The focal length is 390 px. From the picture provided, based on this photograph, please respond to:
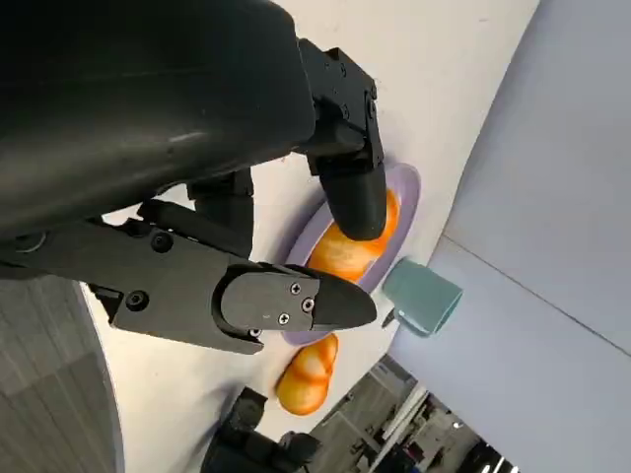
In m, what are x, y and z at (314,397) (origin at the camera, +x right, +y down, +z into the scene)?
(-0.008, 0.180, 0.434)

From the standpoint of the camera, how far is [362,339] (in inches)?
24.62

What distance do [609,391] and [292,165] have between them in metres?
0.573

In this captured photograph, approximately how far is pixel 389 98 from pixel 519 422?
25.01 inches

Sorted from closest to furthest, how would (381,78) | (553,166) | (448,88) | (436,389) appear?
(381,78) < (448,88) < (553,166) < (436,389)

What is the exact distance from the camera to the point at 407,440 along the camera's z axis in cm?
518.4

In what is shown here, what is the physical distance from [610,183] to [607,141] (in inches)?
1.98

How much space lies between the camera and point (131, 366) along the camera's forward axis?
0.767 feet

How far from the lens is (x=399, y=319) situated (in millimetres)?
602

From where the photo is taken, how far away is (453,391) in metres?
0.773

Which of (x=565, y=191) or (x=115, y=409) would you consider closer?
(x=115, y=409)

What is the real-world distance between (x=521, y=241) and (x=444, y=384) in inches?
14.62

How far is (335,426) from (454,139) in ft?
11.786

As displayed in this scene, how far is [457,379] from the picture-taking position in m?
0.750

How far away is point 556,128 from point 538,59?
85 mm

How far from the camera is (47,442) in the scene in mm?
1193

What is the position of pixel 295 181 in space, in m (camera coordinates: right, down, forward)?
(-0.018, -0.041, 0.280)

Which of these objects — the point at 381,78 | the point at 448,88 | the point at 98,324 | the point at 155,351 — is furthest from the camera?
the point at 448,88

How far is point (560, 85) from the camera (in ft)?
1.467

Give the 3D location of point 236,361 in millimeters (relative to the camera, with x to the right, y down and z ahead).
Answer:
(-74, 108, 338)

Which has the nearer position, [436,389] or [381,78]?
[381,78]

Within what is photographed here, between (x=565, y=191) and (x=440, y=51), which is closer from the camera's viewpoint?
(x=440, y=51)

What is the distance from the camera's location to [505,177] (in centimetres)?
53.9
